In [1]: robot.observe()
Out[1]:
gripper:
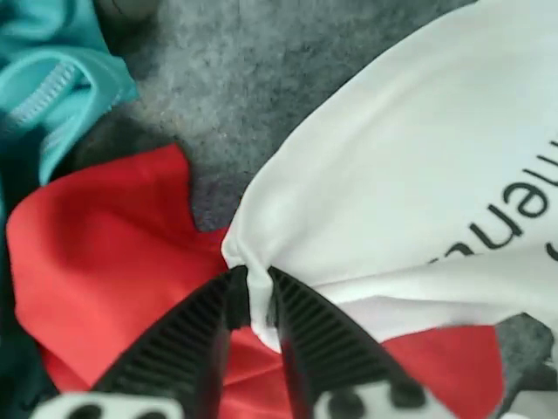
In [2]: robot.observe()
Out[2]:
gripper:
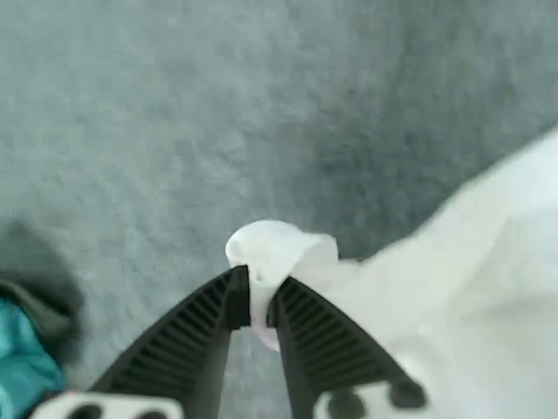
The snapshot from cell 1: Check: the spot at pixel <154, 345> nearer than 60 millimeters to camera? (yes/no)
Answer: no
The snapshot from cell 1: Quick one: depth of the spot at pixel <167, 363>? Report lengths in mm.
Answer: 88 millimeters
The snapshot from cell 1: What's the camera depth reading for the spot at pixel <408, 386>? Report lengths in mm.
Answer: 78 millimeters
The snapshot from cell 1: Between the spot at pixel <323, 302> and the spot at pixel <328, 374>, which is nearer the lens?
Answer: the spot at pixel <328, 374>
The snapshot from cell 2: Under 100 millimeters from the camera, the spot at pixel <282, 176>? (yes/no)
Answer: no
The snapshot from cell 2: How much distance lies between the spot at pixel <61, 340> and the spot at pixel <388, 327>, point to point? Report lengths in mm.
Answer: 147 millimeters
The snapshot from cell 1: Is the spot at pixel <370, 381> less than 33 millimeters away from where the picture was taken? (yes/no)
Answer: no
